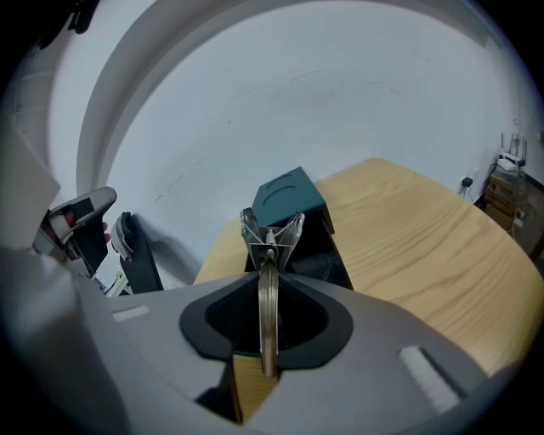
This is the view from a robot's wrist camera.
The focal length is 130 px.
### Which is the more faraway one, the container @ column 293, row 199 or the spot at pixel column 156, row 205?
spot at pixel column 156, row 205

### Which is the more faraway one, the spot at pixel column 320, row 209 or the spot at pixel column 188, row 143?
spot at pixel column 188, row 143

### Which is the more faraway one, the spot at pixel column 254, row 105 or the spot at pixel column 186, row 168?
spot at pixel column 186, row 168

